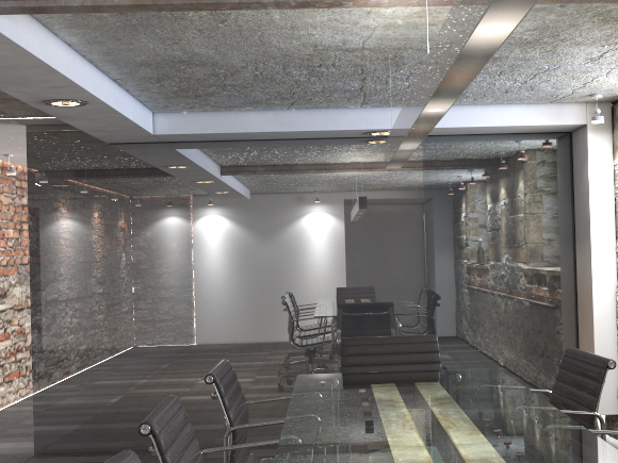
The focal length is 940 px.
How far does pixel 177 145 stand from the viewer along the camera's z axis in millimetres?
6283

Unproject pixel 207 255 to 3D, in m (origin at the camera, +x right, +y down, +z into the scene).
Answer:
(-0.67, 0.16, 6.26)

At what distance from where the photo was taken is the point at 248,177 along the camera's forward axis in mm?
6266

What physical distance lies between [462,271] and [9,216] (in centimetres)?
289

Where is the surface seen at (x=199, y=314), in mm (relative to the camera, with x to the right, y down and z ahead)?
(-714, 546, 6252)

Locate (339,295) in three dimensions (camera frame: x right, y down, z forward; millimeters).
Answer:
(202, 422, 6236)

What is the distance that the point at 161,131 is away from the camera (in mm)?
5876

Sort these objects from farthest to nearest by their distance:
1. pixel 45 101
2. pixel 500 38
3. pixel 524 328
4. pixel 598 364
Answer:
pixel 524 328 → pixel 45 101 → pixel 598 364 → pixel 500 38

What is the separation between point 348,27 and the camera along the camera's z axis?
3.76 m

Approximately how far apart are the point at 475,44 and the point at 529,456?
3.90ft

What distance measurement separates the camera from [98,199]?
629 cm

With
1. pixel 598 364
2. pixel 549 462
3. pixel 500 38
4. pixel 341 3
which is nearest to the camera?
pixel 500 38

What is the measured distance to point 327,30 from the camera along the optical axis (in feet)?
12.5

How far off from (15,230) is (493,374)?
336 cm

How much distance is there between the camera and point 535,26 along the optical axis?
12.4ft

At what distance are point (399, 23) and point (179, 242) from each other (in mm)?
2946

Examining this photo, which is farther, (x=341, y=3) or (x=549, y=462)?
(x=341, y=3)

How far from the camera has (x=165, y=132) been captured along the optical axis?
19.3ft

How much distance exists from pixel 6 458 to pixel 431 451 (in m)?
3.94

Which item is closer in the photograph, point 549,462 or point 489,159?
point 549,462

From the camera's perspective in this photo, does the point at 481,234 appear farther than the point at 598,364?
Yes

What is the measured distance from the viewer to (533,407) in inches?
124

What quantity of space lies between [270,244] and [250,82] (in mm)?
1567
